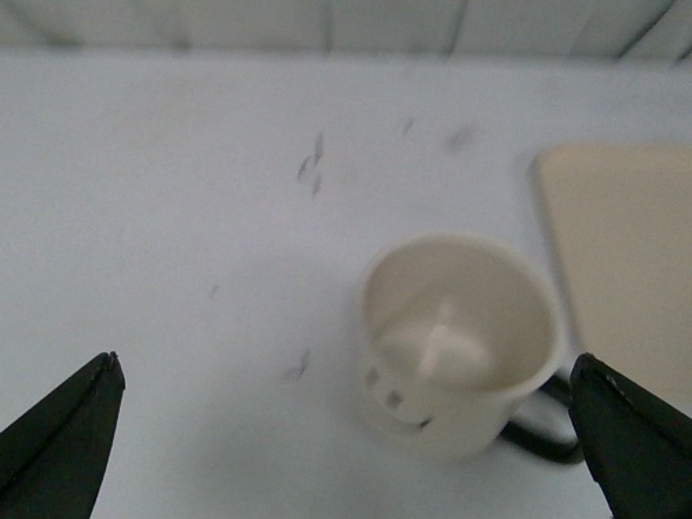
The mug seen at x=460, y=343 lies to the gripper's right.
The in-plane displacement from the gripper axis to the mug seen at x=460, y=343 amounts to 3.9in right and 6.0in down.
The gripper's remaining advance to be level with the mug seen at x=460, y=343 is 7.2in.
